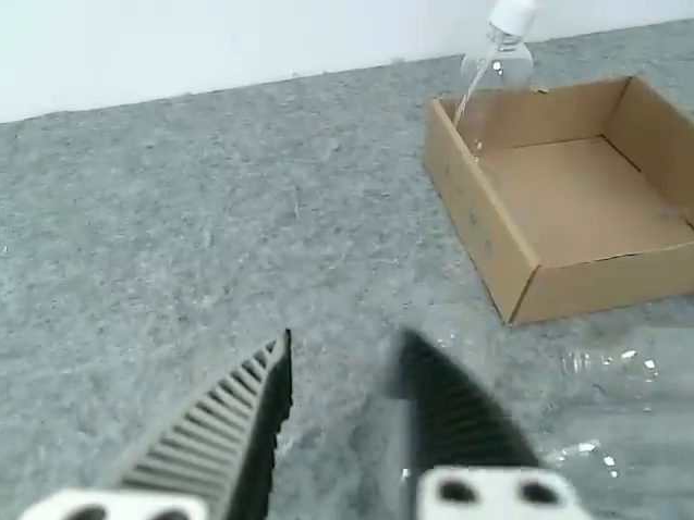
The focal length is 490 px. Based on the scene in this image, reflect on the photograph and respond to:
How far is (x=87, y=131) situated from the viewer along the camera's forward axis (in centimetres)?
38.2

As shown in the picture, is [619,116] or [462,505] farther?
[619,116]

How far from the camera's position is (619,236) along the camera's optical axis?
31.8 centimetres

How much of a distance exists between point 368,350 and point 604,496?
0.123 m

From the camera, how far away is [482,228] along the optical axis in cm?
28.0

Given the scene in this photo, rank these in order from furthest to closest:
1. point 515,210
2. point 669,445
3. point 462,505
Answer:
point 515,210, point 669,445, point 462,505

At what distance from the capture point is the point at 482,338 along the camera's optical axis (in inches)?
10.38

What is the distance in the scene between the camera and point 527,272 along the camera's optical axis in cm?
23.8

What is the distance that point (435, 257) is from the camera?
11.73 inches

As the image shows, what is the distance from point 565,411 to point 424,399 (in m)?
0.168

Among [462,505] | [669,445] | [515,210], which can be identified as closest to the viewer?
[462,505]

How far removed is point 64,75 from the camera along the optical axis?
410mm

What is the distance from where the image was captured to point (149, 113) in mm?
394

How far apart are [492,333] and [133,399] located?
7.48 inches

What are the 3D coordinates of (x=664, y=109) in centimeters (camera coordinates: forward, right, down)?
(32.9, 21.1, -10.0)

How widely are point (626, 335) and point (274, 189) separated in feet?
0.754

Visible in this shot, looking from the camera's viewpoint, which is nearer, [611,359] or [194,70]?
[611,359]

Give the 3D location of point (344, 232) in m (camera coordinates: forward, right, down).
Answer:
(0.310, -0.001, -0.018)

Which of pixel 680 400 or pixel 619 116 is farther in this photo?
pixel 619 116

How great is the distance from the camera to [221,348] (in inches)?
10.36

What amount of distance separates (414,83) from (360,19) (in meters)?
0.085

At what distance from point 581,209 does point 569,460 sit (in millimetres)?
176

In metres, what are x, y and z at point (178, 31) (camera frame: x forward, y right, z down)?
(0.410, -0.140, -0.190)
